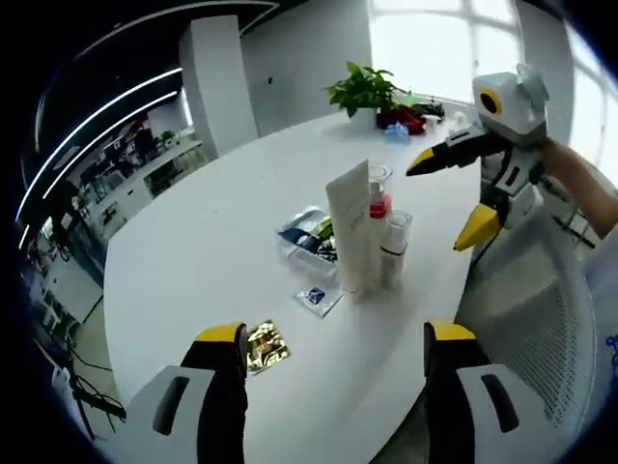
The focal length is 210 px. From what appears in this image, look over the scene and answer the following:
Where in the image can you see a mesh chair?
[541,319]

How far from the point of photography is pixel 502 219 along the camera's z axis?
0.423ft

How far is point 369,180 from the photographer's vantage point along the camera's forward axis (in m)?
0.19

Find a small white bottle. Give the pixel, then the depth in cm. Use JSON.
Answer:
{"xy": [396, 246], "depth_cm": 22.3}

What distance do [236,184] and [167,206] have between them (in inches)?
12.96

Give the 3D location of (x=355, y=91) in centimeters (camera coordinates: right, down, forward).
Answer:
(13.0, -72.2, 81.3)

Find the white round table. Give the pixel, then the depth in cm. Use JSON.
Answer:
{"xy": [212, 243], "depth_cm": 40.7}

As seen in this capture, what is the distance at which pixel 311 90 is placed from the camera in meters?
2.22

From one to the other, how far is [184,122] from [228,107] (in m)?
3.08

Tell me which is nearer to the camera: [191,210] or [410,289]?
[410,289]

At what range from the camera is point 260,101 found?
264.1 centimetres

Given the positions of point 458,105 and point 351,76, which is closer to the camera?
point 351,76

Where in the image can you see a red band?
(379, 208)

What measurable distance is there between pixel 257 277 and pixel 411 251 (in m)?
0.27

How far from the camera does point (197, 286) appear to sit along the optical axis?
321 mm

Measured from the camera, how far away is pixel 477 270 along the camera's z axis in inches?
10.81

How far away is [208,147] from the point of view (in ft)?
7.17

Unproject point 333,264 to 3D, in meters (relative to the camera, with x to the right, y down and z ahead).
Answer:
(0.006, 0.038, 0.296)

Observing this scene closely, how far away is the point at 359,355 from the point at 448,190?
0.45 m

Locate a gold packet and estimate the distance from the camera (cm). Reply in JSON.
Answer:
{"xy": [267, 347], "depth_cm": 23.7}

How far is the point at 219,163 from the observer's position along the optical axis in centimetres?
85.3

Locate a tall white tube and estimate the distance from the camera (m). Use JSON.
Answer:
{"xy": [350, 227], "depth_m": 0.182}
